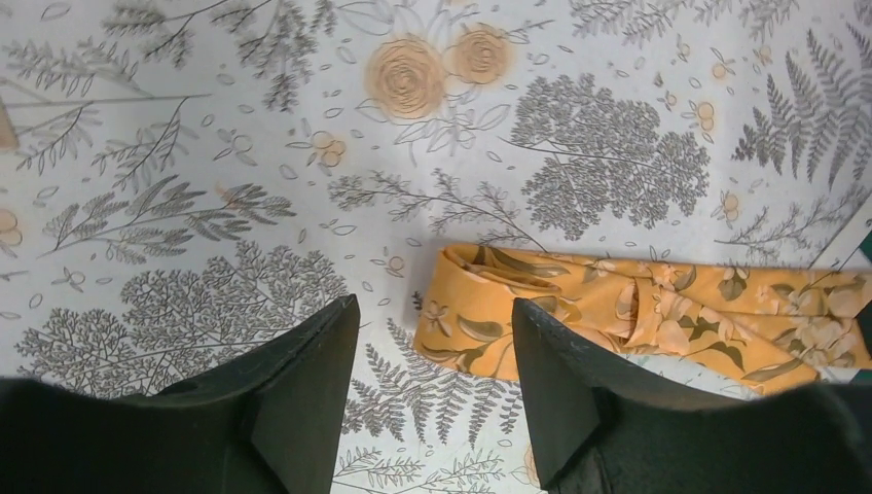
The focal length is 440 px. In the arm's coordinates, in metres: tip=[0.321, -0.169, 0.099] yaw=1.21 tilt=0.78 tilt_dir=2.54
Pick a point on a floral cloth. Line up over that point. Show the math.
Floral cloth: at (758, 321)
Going straight down, the gripper lands at: (396, 266)
Gap right in the image ≈ 0.236 m
Gap up in the image ≈ -0.044 m
Image right, in the arm's axes = (cos(yaw), sin(yaw)) = (cos(1.21), sin(1.21)) = (0.353, 0.936)
Image up, in the arm's axes = (-sin(yaw), cos(yaw)) = (-0.936, 0.353)
Move = gap right × image right + gap up × image up = 0.236 × (0.353, 0.936) + (-0.044) × (-0.936, 0.353) = (0.124, 0.205) m
Goal = tip + move = (0.321, -0.169) + (0.124, 0.205) = (0.445, 0.036) m
Length of the move = √(0.124² + 0.205²) = 0.240 m
Lined up already (within 0.02 m)? 0.240 ≥ 0.02, so no
